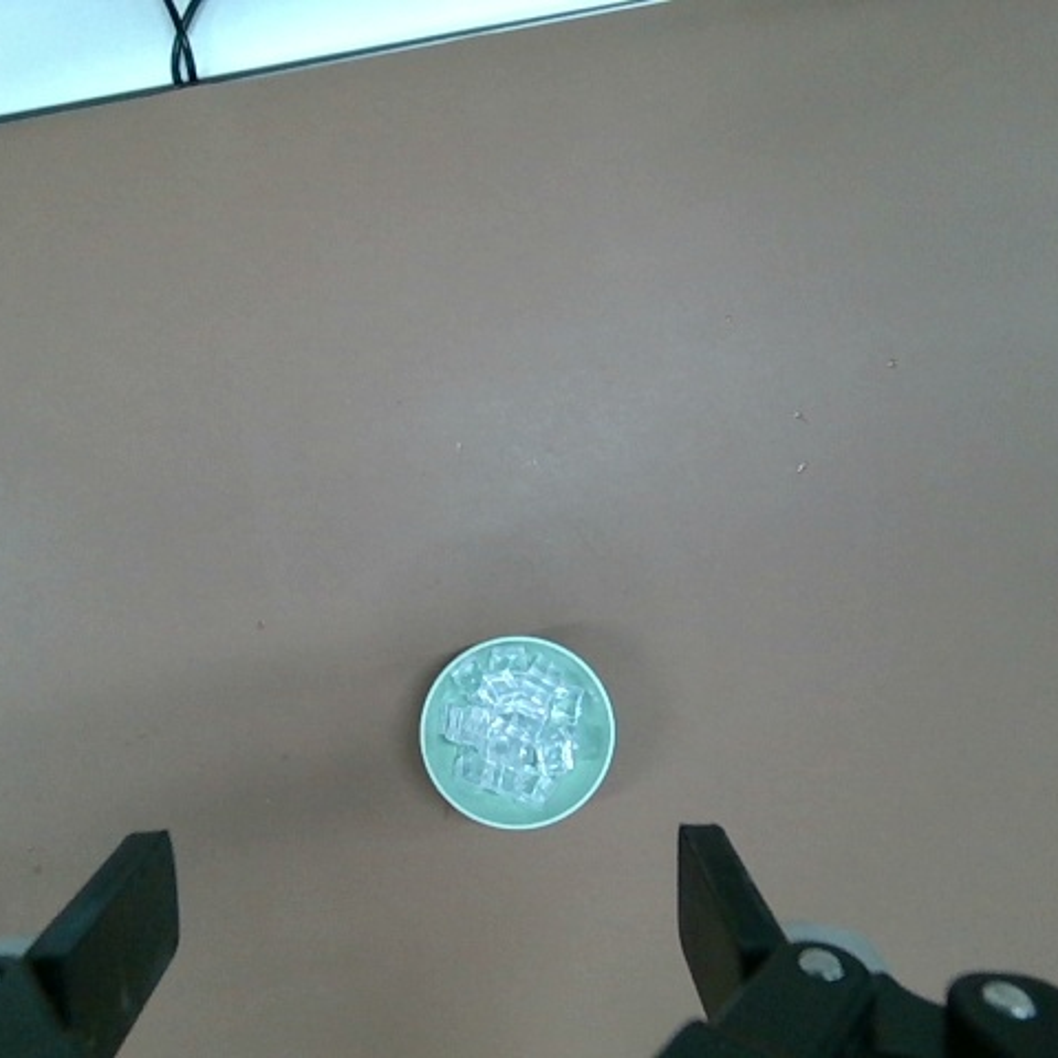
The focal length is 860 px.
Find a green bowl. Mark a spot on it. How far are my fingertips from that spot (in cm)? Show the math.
Where the fingertips would meet: at (427, 843), depth ≈ 16.4 cm
Green bowl: at (490, 810), depth ≈ 59.5 cm
Forward = object depth - fingertip depth = 59.5 - 16.4 = 43.1 cm
Right of the fingertips ≈ 1.6 cm
Down from the fingertips ≈ 13.4 cm
Total distance = sqrt(forward^2 + right^2 + down^2) = sqrt(43.1^2 + 1.6^2 + 13.4^2) = 45.2 cm
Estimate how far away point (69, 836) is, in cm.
63.9
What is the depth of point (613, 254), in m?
0.634
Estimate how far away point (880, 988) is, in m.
0.101
